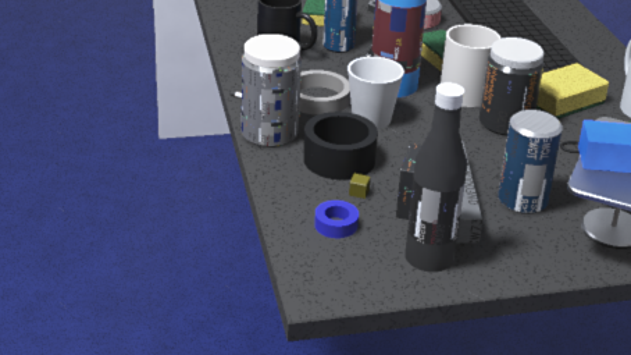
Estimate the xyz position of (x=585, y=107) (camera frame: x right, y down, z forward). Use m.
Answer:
(0.413, -0.106, 1.585)

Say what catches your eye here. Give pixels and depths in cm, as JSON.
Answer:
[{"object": "can", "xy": [341, 9], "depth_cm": 166.3}, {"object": "jar", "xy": [270, 91], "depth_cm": 140.5}, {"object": "block", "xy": [630, 148], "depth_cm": 123.0}]

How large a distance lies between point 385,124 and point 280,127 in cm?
17.0

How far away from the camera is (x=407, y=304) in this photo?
3.927 feet

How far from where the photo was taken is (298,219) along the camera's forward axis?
4.343ft

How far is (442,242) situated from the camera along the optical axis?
1.224m

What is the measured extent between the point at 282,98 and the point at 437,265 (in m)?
0.331

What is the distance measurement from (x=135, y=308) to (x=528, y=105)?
1341 millimetres

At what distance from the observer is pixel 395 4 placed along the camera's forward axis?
1512mm

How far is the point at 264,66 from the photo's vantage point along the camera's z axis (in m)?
1.388

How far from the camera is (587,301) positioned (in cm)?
124.7

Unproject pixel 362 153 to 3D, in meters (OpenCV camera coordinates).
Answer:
(0.062, -0.031, 1.387)

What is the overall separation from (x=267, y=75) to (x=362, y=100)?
0.163m

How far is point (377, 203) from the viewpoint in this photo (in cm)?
135.9

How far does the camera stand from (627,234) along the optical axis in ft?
4.304

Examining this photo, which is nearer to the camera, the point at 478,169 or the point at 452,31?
the point at 478,169
